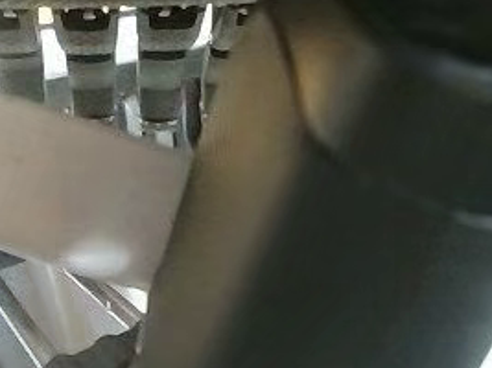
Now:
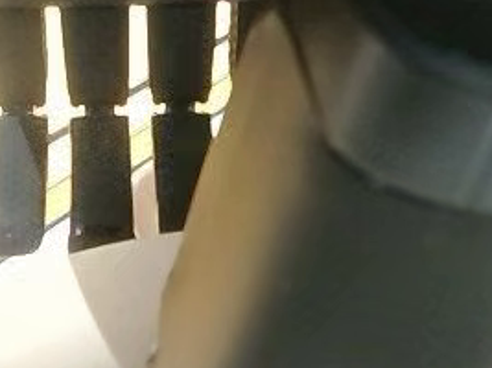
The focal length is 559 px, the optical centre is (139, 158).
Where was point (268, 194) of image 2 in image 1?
moved
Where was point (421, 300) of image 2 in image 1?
on the gripper
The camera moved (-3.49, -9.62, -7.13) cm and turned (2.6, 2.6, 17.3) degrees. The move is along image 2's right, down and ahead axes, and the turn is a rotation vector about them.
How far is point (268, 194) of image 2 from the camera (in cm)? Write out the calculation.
In image 1: it moved, so can't triangulate
Estimated depth ≈ 6.3 cm
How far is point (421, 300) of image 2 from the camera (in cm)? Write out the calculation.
In image 1: it moves with the camera, so can't triangulate
Estimated depth ≈ 6.2 cm
